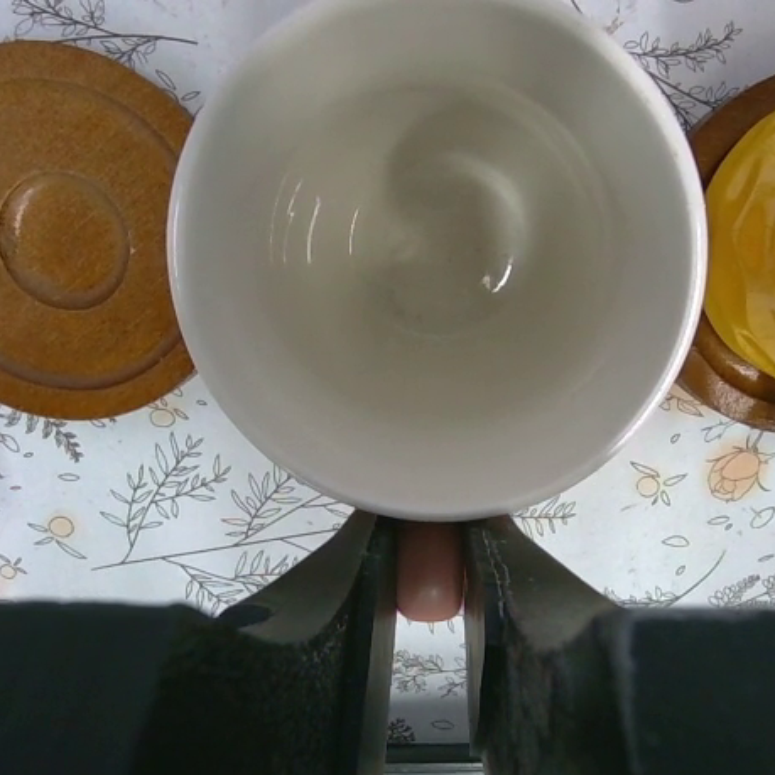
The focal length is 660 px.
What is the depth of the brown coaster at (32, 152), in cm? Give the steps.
Actual size ~ 10.7 cm
Opposite edges: (38, 42), (41, 414)
Size in the image = sqrt((41 - 38)**2 + (414 - 42)**2) = 372 px
Distance = focal length * actual size / size in the image = 660 * 10.7 / 372 = 19.0 cm
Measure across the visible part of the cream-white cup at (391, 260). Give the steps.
Actual size ~ 8.0 cm
Opposite edges: (169, 260), (704, 260)
Size in the image = 704 - 169 = 535 px
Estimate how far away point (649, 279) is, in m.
0.108
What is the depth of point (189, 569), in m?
0.232
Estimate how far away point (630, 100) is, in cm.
9.8
